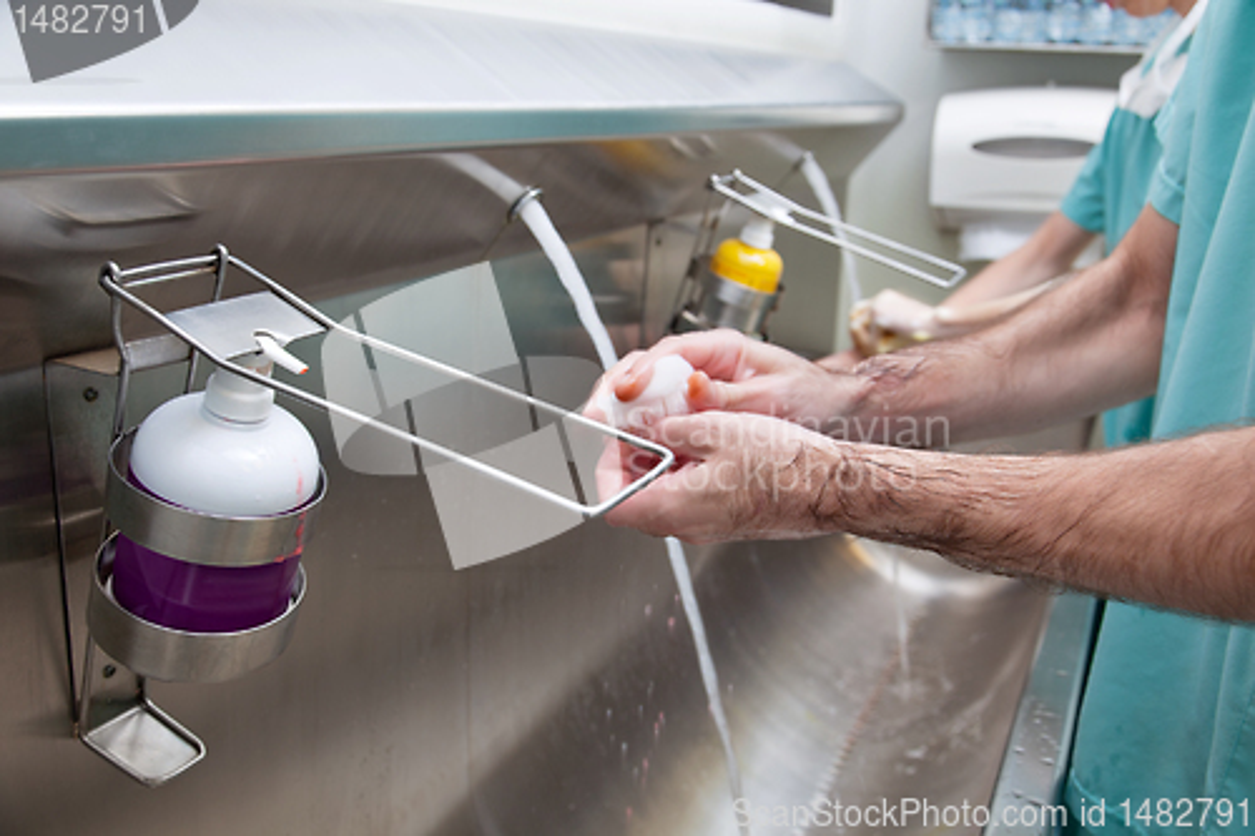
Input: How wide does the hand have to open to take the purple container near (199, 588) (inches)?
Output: 3.8 inches
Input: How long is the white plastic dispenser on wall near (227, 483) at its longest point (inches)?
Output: 6.2 inches
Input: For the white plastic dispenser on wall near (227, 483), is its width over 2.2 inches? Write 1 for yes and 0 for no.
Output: 1
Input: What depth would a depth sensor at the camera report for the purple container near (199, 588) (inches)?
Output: 32.7 inches
